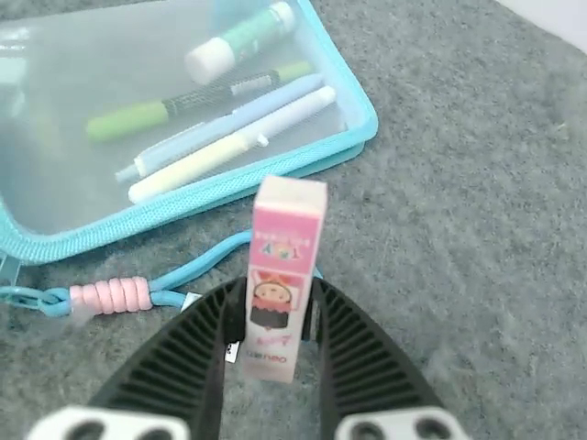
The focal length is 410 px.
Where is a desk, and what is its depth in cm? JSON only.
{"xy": [478, 183], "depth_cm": 27.7}
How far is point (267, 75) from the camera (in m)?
0.27
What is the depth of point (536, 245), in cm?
26.8
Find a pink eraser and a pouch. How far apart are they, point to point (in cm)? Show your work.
Pink eraser: pixel (287, 230), depth ≈ 10.3 cm
Pouch: pixel (110, 82), depth ≈ 23.1 cm
Difference in the image plane ≈ 13.0 cm
Depth difference = 23.1 - 10.3 = 12.8 cm
Total distance = √(difference in the image plane² + depth difference²) = √(13.0² + 12.8²) = 18.2 cm
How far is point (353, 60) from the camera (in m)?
0.30
